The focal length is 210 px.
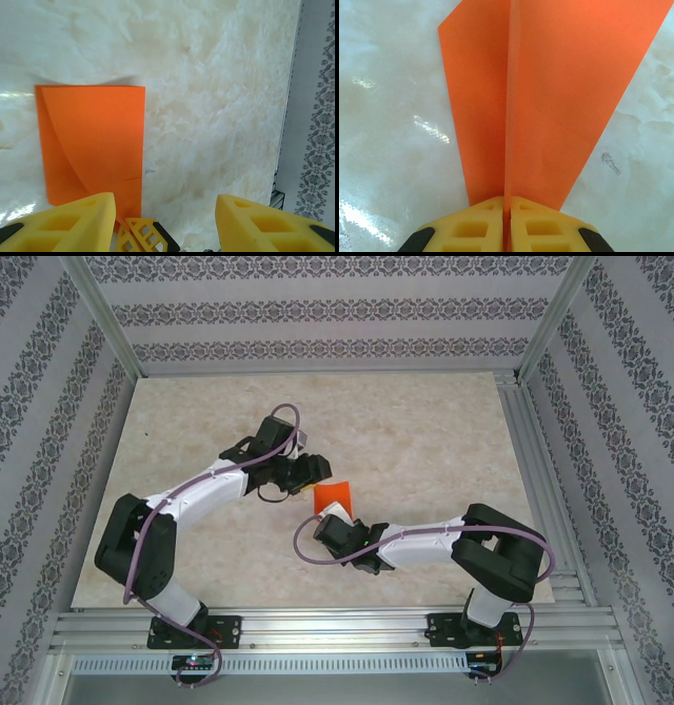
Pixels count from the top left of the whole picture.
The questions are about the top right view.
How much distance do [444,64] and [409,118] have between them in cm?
2.9

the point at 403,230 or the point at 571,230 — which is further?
the point at 403,230

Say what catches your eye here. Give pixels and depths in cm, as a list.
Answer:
- paper (559, 79): 10.4 cm

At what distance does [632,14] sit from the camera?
118mm

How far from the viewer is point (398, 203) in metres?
0.085

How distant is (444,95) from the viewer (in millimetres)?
93

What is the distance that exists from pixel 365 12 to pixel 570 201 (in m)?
0.128

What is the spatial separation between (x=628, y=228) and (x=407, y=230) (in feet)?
0.350

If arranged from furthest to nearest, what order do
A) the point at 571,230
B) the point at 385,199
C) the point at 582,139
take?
the point at 582,139 → the point at 385,199 → the point at 571,230

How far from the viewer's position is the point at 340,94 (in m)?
0.084

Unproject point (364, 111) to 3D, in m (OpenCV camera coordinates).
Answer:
(-0.060, -0.007, 0.086)

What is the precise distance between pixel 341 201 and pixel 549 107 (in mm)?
97

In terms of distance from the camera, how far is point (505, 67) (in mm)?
100

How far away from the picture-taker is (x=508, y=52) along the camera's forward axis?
0.331ft

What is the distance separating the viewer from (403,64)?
0.091 metres

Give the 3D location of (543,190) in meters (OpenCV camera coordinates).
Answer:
(0.017, 0.030, 0.098)

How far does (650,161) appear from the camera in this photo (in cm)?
11.3

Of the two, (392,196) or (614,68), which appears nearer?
(392,196)
